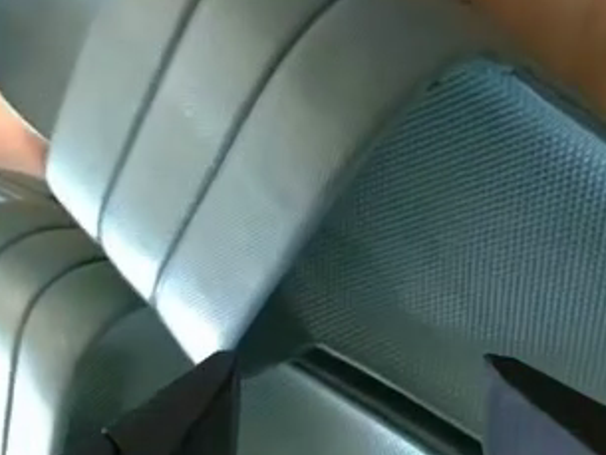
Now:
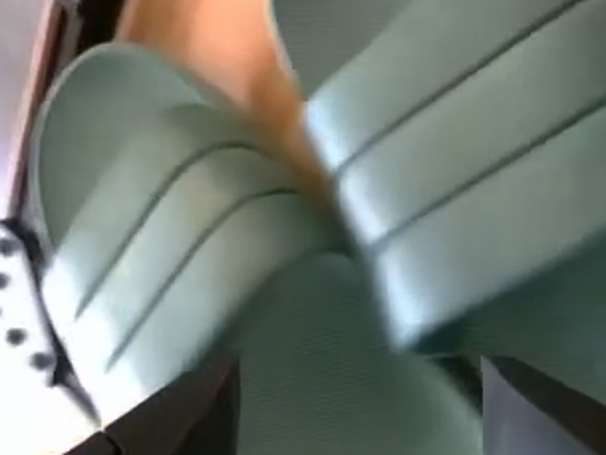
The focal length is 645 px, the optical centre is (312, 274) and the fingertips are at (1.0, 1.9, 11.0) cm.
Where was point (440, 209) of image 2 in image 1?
[184, 233]
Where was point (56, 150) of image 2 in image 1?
out of view
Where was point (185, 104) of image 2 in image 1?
out of view
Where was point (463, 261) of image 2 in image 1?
[228, 272]
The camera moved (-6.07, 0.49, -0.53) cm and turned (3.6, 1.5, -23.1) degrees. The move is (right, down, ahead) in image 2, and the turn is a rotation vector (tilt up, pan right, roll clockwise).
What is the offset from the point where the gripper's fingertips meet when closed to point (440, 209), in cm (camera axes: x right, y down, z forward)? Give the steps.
Match in image 1: (184, 233)
Lens distortion: small
Corrected for the turn = (184, 233) rotated by (-3.6, -1.5, 23.1) degrees = (186, 222)
Shift in x = 186 - 440 = -254 px
Pixels from centre = 186 - 312 = -126 px
Depth = (focal length × move right - pixels from centre × move ahead) / shift = (645 × (-6.07) - (-126) × (-0.53)) / (-254) = (-3915.15 - 66.78) / (-254) = -3981.93 / (-254) = 15.7 cm
Right of the camera = (x - centre x) × depth / focal length = (440 - 312) × 15.7 / 645 = 3.1 cm
Down from the camera = (y - centre y) × depth / focal length = (209 - 274) × 15.7 / 645 = -1.6 cm
From the fingertips = (right, down, depth) - fingertips = (3.1, -1.6, 15.7) - (1.0, 1.9, 11.0) = (2.1, -3.5, 4.7) cm
Would the fingertips close on that exact spot? no
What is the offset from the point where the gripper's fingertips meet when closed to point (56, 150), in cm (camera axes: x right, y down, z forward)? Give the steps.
Match in image 1: out of view, so can't triangulate
Estimated depth ≈ 24.5 cm
Right of the camera = (x - centre x) × depth / focal length = (56 - 312) × 24.5 / 645 = -9.7 cm
Down from the camera = (y - centre y) × depth / focal length = (150 - 274) × 24.5 / 645 = -4.7 cm
From the fingertips = (right, down, depth) - fingertips = (-9.7, -4.7, 24.5) - (1.0, 1.9, 11.0) = (-10.7, -6.6, 13.5) cm
Would the fingertips close on that exact spot? no
